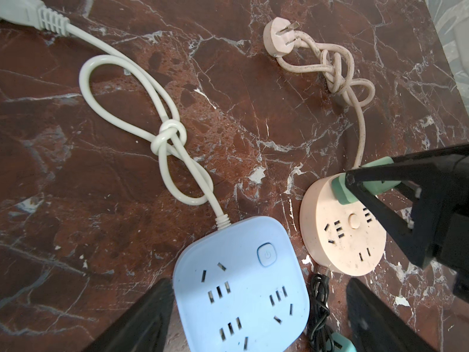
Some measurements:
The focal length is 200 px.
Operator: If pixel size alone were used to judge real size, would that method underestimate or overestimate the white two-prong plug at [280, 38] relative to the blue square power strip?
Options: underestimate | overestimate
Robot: underestimate
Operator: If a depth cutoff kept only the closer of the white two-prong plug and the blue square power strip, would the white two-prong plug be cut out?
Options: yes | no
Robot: yes
